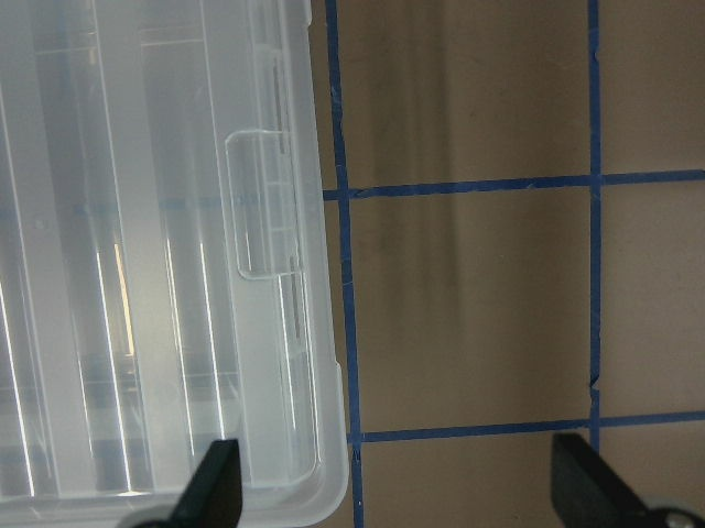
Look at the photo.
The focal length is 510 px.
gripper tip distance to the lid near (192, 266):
286 millimeters
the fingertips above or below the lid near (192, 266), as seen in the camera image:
below
